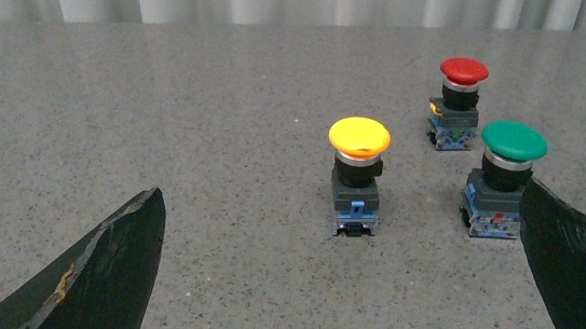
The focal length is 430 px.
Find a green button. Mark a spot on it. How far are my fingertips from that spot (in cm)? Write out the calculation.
Where the fingertips would meet: pixel (339, 186), depth ≈ 10.2 cm
Green button: pixel (513, 139), depth ≈ 26.2 cm
Forward = object depth - fingertip depth = 26.2 - 10.2 = 16.0 cm
Right of the fingertips ≈ 12.3 cm
Down from the fingertips ≈ 0.1 cm
Straight-line distance = √(forward² + right² + down²) = √(16.0² + 12.3² + 0.1²) = 20.2 cm
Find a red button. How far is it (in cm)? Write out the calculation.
Location: (464, 71)
Edge pixels: (443, 71), (488, 71)
Apparent size = 488 - 443 = 45 px
Physical size ≈ 3.6 cm
Distance = focal length × physical size / apparent size = 430 × 3.6 / 45 = 34.4 cm
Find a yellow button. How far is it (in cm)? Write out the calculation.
Location: (362, 138)
Edge pixels: (329, 138), (390, 138)
Apparent size = 390 - 329 = 61 px
Physical size ≈ 3.8 cm
Distance = focal length × physical size / apparent size = 430 × 3.8 / 61 = 26.8 cm
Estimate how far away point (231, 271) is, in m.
0.267
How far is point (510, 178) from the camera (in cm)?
26.5
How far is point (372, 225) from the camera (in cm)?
29.2
